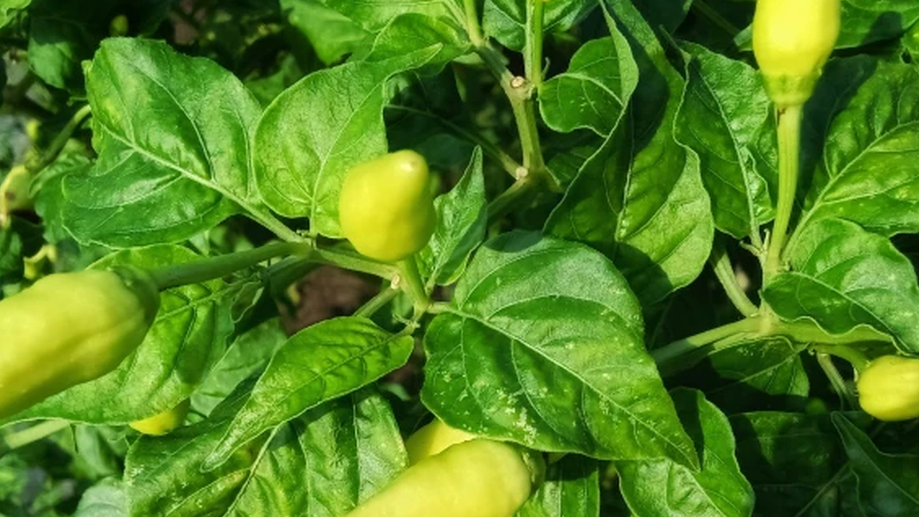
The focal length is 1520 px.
Prompt: Can you estimate how wide the plant stem at (784, 186) actually is?
Response: Side to side, the width of the plant stem at (784, 186) is about 3mm.

Prompt: Any idea how wide the small chili pepper bud at (388, 206) is?
Response: A gripper closing on the small chili pepper bud at (388, 206) needs an opening of about 16mm.

Prompt: I'm curious how wide the dark green leaf at (549, 354) is.
Response: The span of the dark green leaf at (549, 354) from edge to edge is 36mm.

Prompt: how long the plant stem at (784, 186) is?
Response: The overall length of the plant stem at (784, 186) works out to 33mm.

Prompt: From this vantage point, how far off is the unripe chili pepper at (23, 353)?
Response: The unripe chili pepper at (23, 353) has a depth from the camera of 230mm.

Prompt: What distance is the small chili pepper bud at (388, 206) from the camera at?
Response: From the lens, the small chili pepper bud at (388, 206) is about 244mm away.

